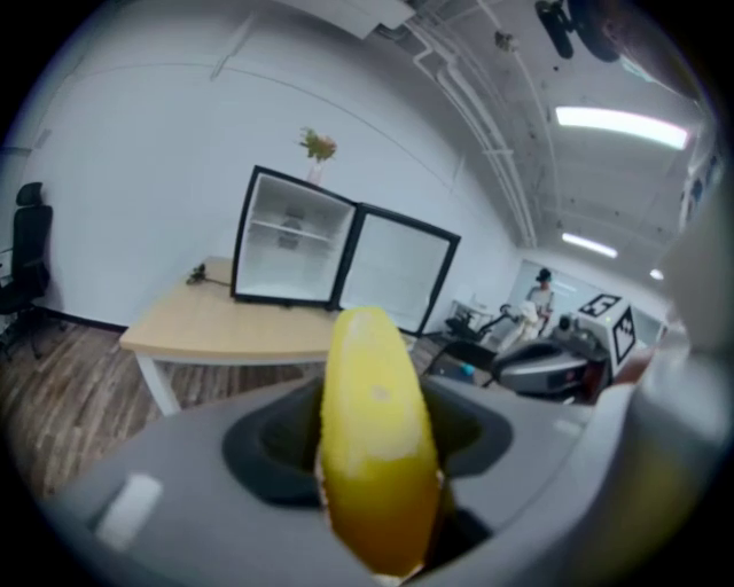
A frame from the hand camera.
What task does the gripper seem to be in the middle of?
Moving a yellow object
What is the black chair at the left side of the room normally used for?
It is normally used for sitting on, such as at a desk.
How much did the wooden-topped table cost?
The photo can't show what the table cost.
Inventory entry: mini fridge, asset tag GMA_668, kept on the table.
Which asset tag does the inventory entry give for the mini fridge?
GMA_668
Find the depth of the spot at <374, 436>. Report lengths in m.
About 0.08 metres from the camera.
